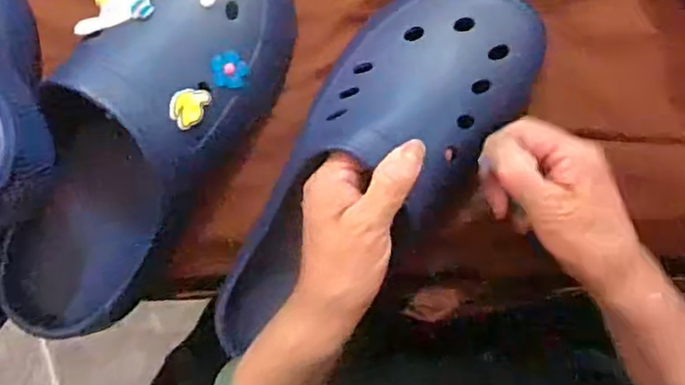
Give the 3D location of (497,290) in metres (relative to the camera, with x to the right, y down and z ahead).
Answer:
(0.112, 0.070, 0.468)

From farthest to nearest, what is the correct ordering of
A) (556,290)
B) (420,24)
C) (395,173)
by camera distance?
(556,290), (420,24), (395,173)

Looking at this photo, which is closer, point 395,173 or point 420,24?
point 395,173

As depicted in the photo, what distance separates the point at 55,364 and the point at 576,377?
873mm

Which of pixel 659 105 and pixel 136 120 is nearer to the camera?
pixel 136 120

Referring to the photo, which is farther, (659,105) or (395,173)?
(659,105)

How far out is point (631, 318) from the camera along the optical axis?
369 millimetres

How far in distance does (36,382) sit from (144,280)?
73.1 cm

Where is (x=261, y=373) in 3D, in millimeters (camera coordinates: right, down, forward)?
(-45, 102, 387)

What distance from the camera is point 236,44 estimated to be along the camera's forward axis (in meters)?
0.436

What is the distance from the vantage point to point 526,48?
41.1 cm

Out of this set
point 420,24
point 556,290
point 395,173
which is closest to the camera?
point 395,173

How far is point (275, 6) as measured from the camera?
46.1cm

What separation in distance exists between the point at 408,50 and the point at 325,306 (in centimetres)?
16.8

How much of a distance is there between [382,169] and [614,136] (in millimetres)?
236

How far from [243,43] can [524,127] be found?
0.195 metres

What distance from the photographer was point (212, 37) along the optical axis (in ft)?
1.414

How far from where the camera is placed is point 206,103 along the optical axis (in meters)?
0.420

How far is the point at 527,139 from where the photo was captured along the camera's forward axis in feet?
1.251

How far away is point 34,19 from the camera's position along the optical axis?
49.6 centimetres

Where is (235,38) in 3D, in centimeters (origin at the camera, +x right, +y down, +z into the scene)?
(-7.2, -10.5, 43.7)

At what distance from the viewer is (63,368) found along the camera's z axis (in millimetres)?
1065

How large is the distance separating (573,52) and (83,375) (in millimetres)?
906
